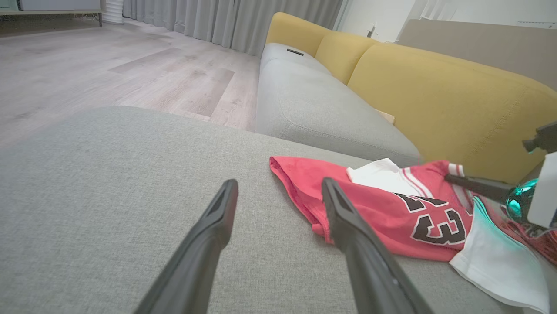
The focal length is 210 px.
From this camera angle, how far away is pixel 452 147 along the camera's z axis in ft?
2.312

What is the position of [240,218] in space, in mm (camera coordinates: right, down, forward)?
(-40, 54, 223)

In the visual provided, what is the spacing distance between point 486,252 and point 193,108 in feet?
4.352

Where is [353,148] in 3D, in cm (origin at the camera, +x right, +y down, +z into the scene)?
(23.5, -5.8, 66.1)

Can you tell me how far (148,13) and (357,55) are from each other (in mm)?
3183

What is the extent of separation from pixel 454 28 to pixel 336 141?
1.193m

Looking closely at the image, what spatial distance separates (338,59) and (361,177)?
5.945ft

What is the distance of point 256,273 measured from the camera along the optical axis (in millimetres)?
182

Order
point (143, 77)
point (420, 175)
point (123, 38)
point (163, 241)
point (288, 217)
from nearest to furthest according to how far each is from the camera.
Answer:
point (163, 241) → point (288, 217) → point (420, 175) → point (143, 77) → point (123, 38)

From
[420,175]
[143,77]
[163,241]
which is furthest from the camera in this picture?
[143,77]

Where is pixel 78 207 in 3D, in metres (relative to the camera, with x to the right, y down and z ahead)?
(-0.181, 0.037, 0.184)

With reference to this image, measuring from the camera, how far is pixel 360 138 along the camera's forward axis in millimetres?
672

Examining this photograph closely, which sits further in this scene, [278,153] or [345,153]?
[345,153]

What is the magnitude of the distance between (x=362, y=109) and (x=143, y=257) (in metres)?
0.904

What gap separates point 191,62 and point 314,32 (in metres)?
1.463

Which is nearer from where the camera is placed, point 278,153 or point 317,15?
point 278,153

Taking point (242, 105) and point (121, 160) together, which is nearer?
point (121, 160)

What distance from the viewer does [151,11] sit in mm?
2972

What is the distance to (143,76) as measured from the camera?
1422 mm

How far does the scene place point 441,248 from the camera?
25.1 centimetres

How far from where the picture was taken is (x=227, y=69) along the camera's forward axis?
7.268ft

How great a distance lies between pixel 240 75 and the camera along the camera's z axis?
215.9 centimetres

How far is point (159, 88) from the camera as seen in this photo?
1328 millimetres
